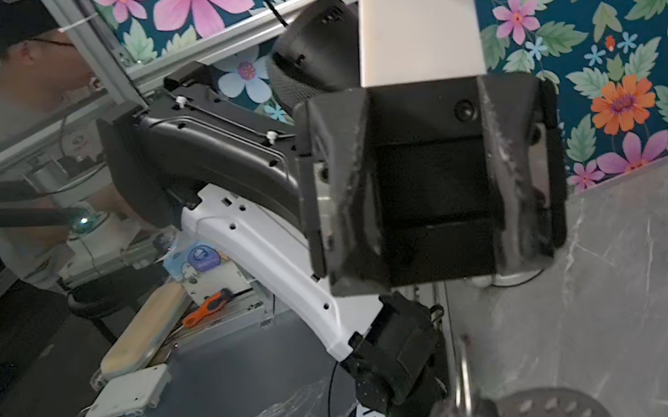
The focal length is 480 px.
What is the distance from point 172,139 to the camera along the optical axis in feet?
1.273

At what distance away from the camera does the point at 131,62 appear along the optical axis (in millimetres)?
701

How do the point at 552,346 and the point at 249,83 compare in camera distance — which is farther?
the point at 249,83

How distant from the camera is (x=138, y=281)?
1.374 m

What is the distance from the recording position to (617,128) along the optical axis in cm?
67.4

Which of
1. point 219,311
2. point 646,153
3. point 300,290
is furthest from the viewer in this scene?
point 219,311

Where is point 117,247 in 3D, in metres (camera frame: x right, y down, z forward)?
(-0.483, 0.076, 1.328)

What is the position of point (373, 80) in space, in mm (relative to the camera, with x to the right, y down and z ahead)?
(17, -48, 187)

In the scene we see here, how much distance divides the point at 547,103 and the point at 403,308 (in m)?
0.309

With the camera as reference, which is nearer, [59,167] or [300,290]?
[300,290]

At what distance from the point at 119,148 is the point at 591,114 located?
2.030 ft

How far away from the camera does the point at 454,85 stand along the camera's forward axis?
0.536 feet

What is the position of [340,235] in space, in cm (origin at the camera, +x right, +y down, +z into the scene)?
(0.3, 0.6, 13.3)

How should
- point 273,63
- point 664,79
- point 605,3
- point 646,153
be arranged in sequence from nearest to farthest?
point 273,63
point 605,3
point 664,79
point 646,153

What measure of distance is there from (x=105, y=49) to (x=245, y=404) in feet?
1.512

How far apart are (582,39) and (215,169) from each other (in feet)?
1.764

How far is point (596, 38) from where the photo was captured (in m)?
0.611

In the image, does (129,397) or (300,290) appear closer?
(300,290)

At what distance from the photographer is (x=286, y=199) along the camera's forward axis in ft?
1.118

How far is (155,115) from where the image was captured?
0.401 metres

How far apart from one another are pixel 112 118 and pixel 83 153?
476 millimetres

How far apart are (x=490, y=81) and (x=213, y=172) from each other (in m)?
0.270

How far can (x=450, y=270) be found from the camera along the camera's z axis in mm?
173
